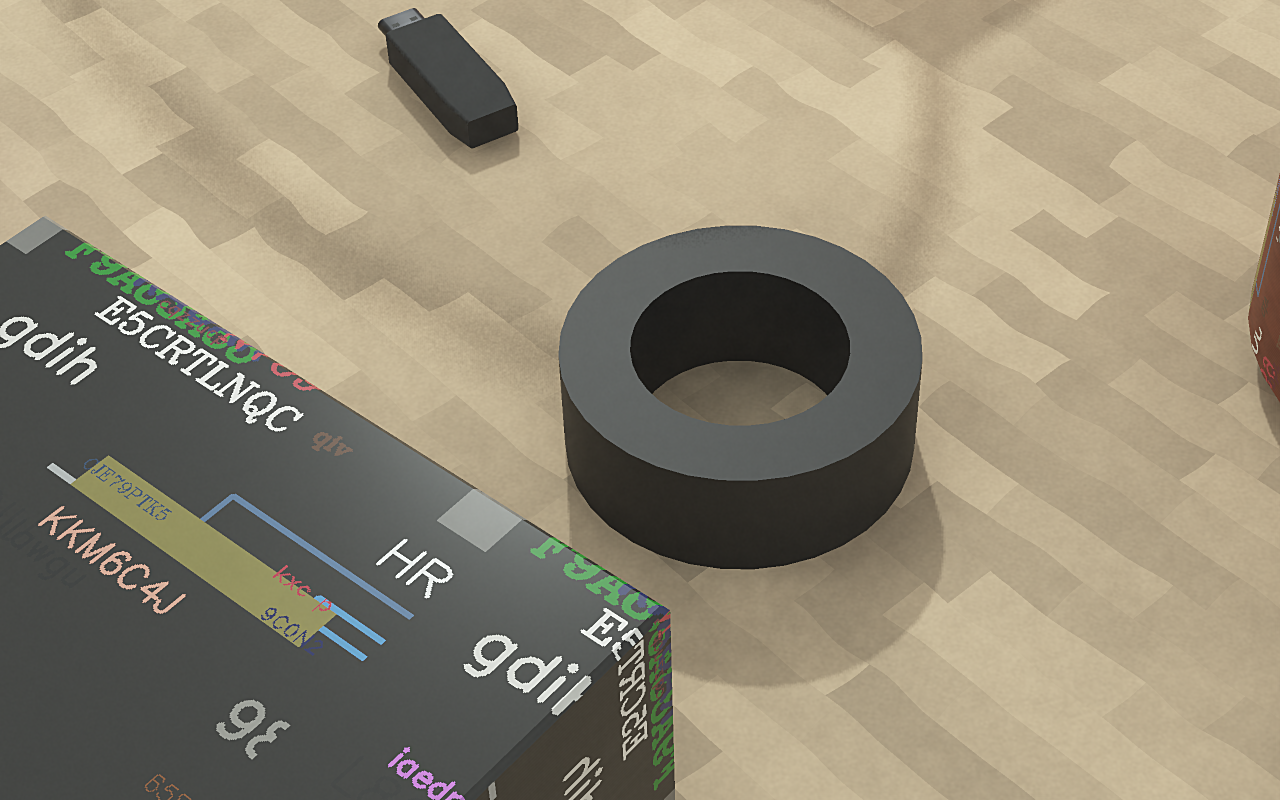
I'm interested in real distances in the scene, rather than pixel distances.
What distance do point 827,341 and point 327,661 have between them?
0.127 meters

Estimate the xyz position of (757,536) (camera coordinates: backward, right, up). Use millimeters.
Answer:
(-307, 17, -19)

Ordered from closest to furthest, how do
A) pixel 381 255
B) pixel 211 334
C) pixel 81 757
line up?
pixel 81 757 → pixel 211 334 → pixel 381 255

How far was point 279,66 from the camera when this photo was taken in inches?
15.66

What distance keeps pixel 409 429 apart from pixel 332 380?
0.017 metres

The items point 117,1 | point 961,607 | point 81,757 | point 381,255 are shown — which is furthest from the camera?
point 117,1

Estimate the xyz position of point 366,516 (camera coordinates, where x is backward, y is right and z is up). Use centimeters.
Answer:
(-23.6, -3.0, -1.3)

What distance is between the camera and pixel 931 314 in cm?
34.8

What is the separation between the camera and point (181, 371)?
0.252 metres

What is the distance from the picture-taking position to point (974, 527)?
0.317m

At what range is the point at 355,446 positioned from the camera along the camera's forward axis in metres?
0.243

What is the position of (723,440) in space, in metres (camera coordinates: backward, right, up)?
(-0.304, 0.012, -0.006)

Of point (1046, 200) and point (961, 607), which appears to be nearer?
point (961, 607)

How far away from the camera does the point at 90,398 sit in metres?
0.250

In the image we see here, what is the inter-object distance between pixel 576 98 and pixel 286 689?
0.190 m

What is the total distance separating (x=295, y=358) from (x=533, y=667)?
13.5 cm

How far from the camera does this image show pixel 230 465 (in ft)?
0.794

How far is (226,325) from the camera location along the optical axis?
0.351 m

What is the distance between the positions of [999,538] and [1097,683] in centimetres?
2.8

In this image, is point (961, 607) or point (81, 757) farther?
point (961, 607)

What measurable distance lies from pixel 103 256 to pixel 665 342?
9.6 centimetres

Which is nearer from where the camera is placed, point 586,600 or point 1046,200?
point 586,600

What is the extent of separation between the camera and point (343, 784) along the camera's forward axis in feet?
0.696
